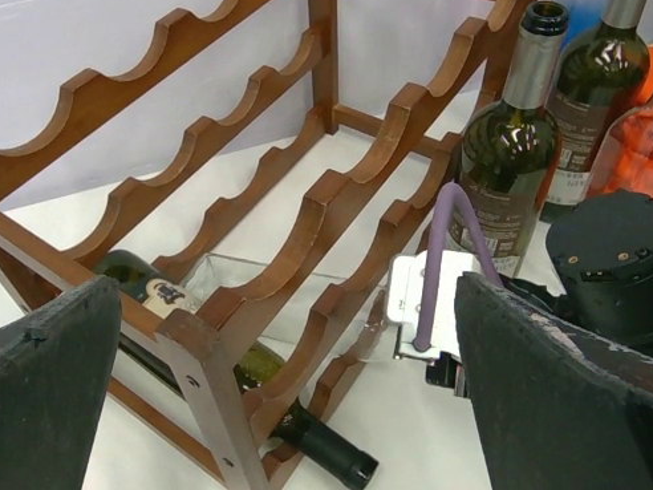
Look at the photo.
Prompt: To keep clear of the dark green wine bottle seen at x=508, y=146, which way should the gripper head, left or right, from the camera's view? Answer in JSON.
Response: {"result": "left"}

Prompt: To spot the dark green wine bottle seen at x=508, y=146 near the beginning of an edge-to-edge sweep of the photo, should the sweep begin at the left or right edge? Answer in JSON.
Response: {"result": "right"}

